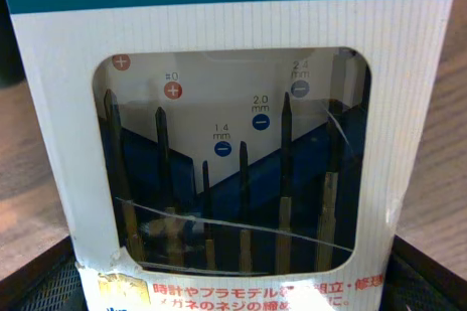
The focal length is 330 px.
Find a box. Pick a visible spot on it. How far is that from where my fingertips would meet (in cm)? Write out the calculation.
Where the fingertips would meet: pixel (225, 248), depth ≈ 9.5 cm
Box: pixel (230, 65), depth ≈ 6.5 cm
Forward = object depth - fingertip depth = 6.5 - 9.5 = -3.0 cm
Right of the fingertips ≈ 0.1 cm
Down from the fingertips ≈ -4.7 cm
Total distance = √(forward² + right² + down²) = √((-3.0)² + 0.1² + (-4.7)²) = 5.6 cm
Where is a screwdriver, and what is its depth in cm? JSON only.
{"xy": [134, 241], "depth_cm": 7.1}
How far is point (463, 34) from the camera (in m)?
0.079
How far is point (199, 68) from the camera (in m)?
0.065
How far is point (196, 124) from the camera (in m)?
0.069
